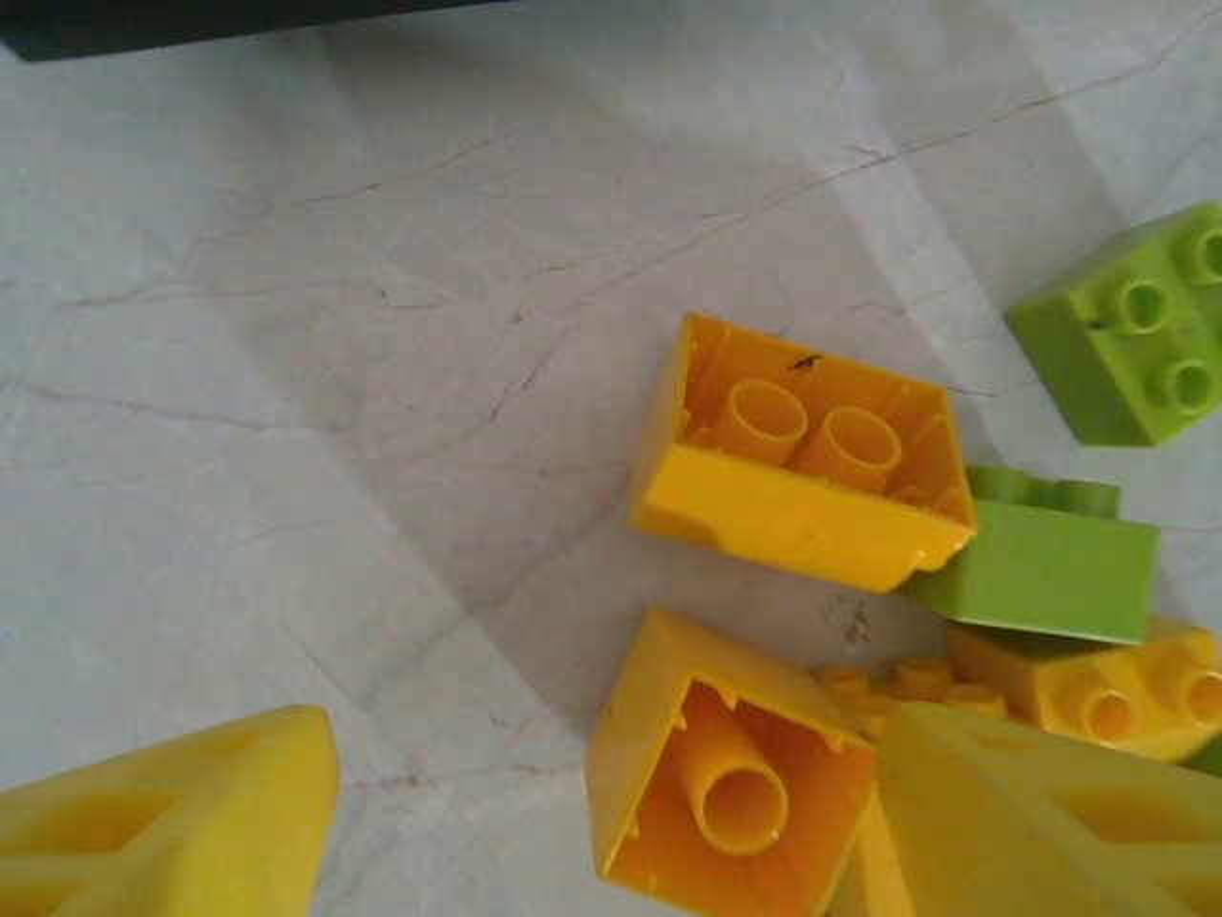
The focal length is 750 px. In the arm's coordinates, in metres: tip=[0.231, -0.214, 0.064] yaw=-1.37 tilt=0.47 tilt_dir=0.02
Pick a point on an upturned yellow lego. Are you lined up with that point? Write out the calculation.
Upturned yellow lego: pixel (726, 784)
Going straight down, the gripper lands at: (579, 649)
Gap right in the image: about 0.019 m
Gap up in the image: about -0.011 m
Image right, in the arm's axes = (cos(yaw), sin(yaw)) = (cos(-1.37), sin(-1.37)) = (0.199, -0.980)
Image up, in the arm's axes = (-sin(yaw), cos(yaw)) = (0.980, 0.199)
Move = gap right * image right + gap up * image up = 0.019 * (0.199, -0.980) + (-0.011) * (0.980, 0.199) = (-0.007, -0.021) m
New position = tip + move = (0.231, -0.214) + (-0.007, -0.021) = (0.224, -0.235) m
Length of the move = sqrt((-0.007)^2 + (-0.021)^2) = 0.022 m
Lined up (within 0.02 m)? 0.022 >= 0.02, so no
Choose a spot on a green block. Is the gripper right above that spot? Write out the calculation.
Green block: pixel (1041, 554)
Going straight down, the gripper lands at: (579, 649)
Gap right in the image: about 0.069 m
Gap up in the image: about 0.021 m
Image right, in the arm's axes = (cos(yaw), sin(yaw)) = (cos(-1.37), sin(-1.37)) = (0.199, -0.980)
Image up, in the arm's axes = (-sin(yaw), cos(yaw)) = (0.980, 0.199)
Move = gap right * image right + gap up * image up = 0.069 * (0.199, -0.980) + 0.021 * (0.980, 0.199) = (0.034, -0.063) m
New position = tip + move = (0.231, -0.214) + (0.034, -0.063) = (0.265, -0.277) m
Length of the move = sqrt(0.034^2 + (-0.063)^2) = 0.072 m
Lined up (within 0.02 m)? 0.072 >= 0.02, so no
